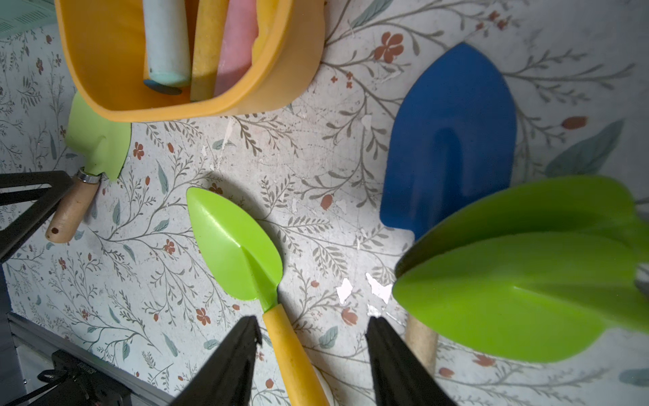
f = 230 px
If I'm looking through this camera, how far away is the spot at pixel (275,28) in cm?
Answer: 9
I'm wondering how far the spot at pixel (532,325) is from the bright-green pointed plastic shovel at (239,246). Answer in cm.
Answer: 19
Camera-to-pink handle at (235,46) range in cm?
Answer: 14
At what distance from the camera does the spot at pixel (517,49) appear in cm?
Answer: 11
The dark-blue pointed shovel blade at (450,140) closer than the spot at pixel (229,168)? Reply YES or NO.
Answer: YES
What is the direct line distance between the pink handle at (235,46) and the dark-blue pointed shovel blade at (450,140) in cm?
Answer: 14
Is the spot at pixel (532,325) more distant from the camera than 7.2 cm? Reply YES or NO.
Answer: YES
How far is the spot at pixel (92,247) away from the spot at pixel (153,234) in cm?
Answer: 13
